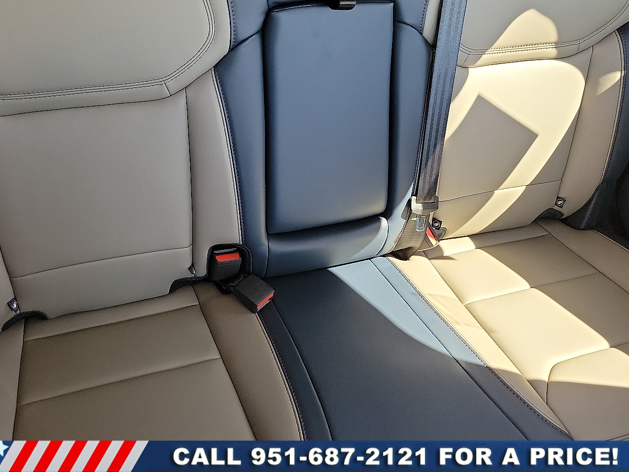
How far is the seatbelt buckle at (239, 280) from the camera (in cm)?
96.8
